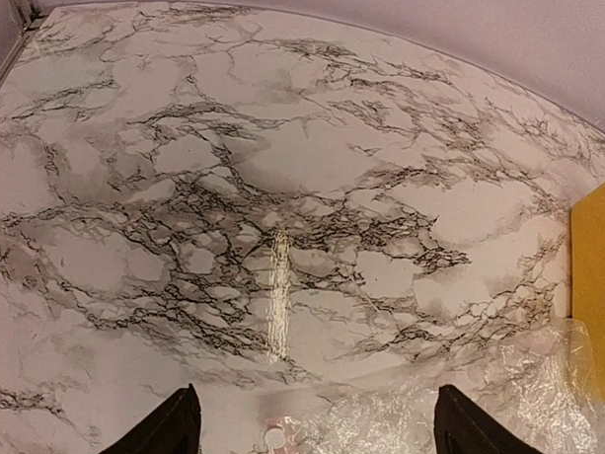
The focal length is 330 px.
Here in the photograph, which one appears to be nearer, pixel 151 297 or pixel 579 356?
pixel 151 297

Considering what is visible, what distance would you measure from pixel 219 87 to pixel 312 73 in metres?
0.105

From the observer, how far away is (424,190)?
323mm

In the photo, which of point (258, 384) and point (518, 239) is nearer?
point (258, 384)

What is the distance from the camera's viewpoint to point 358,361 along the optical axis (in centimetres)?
25.1

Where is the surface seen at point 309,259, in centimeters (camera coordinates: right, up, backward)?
(0.6, -2.6, -27.3)

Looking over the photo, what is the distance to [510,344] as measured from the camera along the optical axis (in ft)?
0.935

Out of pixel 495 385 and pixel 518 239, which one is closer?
pixel 495 385

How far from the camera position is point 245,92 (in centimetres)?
31.9

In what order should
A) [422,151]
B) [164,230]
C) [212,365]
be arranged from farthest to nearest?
[422,151]
[164,230]
[212,365]

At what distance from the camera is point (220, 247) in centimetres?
26.1

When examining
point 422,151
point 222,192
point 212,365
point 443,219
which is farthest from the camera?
point 422,151

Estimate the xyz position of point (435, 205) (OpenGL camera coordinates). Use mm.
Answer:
(135, 22, -320)

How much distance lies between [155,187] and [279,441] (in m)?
0.230

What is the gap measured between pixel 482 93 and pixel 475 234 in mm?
239

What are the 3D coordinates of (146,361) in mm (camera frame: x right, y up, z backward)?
(-118, -100, -218)

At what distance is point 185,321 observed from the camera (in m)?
0.235

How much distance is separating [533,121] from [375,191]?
1.146ft

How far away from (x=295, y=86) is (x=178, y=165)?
0.151 metres

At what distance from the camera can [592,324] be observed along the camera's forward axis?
0.920 feet

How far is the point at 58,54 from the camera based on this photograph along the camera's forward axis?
29.3cm

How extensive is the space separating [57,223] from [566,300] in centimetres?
56.0

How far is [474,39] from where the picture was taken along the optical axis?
0.419m
